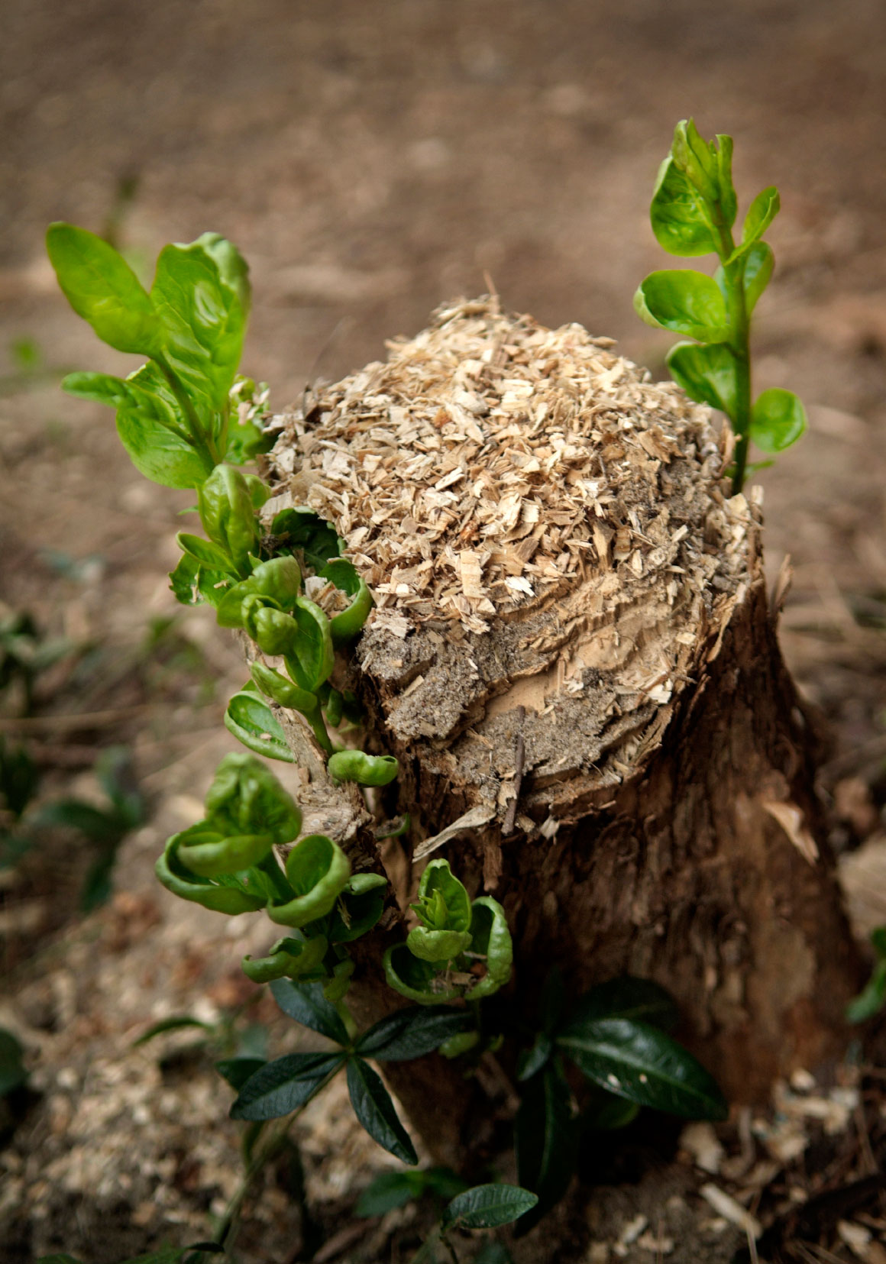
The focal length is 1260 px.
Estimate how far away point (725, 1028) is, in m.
0.318
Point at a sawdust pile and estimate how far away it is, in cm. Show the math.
Position in the image: (521, 538)
Edge pixels: (411, 341), (642, 750)
Size in pixels = sqrt((642 - 411)^2 + (750 - 341)^2) = 470 px
Real size ≈ 9.9 cm
Distance = focal length * real size / size in pixels = 1260 * 9.9 / 470 = 26.5 cm
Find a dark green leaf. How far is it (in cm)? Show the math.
Position in the image: (642, 1067)
Edge pixels: (563, 1029), (727, 1107)
Size in pixels = sqrt((727 - 563)^2 + (1107 - 1029)^2) = 182 px
Real size ≈ 4.1 cm
Distance = focal length * real size / size in pixels = 1260 * 4.1 / 182 = 28.4 cm
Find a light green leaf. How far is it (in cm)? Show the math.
Position in the image: (198, 325)
Edge pixels: (183, 247), (216, 434)
Size in pixels = sqrt((216 - 183)^2 + (434 - 247)^2) = 190 px
Real size ≈ 3.6 cm
Distance = focal length * real size / size in pixels = 1260 * 3.6 / 190 = 23.9 cm
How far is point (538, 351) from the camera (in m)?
0.291
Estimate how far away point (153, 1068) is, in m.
0.369
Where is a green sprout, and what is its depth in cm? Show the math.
Position in the image: (717, 296)
Edge pixels: (681, 121), (739, 490)
Size in pixels = sqrt((739 - 681)^2 + (490 - 121)^2) = 374 px
Real size ≈ 8.2 cm
Distance = focal length * real size / size in pixels = 1260 * 8.2 / 374 = 27.6 cm
